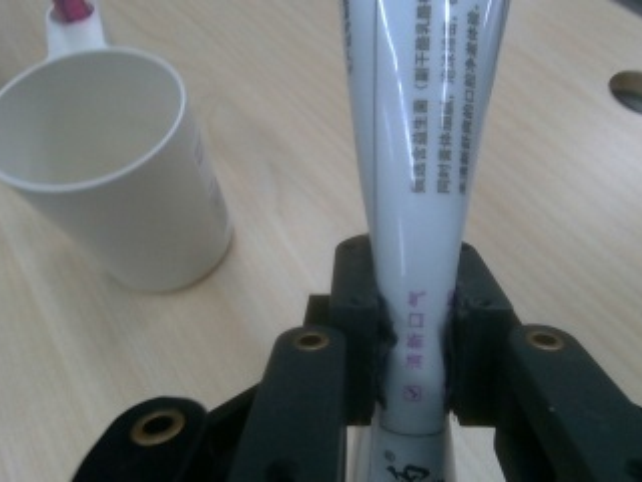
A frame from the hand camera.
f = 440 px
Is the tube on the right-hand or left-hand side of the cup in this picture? right
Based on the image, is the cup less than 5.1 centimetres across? no
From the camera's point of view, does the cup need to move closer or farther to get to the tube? closer
